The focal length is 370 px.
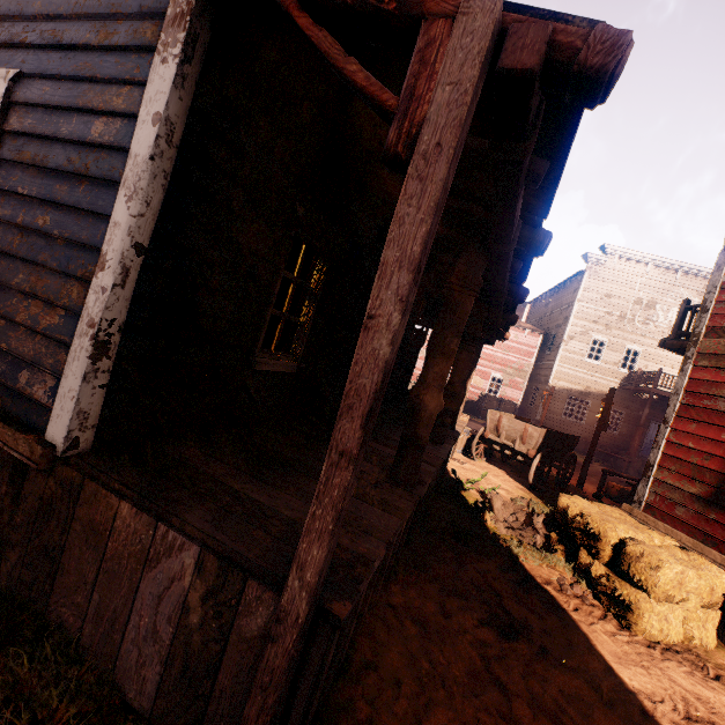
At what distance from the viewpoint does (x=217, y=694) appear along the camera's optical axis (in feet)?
5.98

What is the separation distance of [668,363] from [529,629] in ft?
83.2

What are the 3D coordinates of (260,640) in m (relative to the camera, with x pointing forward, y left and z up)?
(1.77, 0.48, -1.32)

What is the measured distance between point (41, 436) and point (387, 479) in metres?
2.78

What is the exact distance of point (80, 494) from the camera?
7.27 ft

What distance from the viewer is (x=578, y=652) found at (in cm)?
367

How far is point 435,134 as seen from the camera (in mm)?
1495

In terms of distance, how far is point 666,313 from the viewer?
887 inches

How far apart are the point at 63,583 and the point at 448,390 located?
5.35 meters

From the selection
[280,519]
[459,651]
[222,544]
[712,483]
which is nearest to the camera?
[222,544]

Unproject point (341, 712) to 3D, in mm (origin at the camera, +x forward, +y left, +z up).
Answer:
(2331, 130, -2196)

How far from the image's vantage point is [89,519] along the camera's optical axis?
7.15 feet

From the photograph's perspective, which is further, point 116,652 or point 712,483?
point 712,483

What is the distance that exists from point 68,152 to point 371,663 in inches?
165

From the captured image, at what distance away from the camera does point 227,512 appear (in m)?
2.24

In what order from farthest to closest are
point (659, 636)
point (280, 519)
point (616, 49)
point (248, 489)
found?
point (659, 636) → point (248, 489) → point (280, 519) → point (616, 49)

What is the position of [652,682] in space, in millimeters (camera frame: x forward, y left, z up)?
(3584, -2797, -3084)

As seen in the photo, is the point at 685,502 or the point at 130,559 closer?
the point at 130,559

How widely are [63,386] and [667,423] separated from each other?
25.9 ft

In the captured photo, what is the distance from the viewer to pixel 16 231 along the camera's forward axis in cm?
262

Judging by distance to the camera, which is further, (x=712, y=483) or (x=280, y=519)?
(x=712, y=483)

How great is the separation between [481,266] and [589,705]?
153 inches

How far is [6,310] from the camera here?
2573 mm
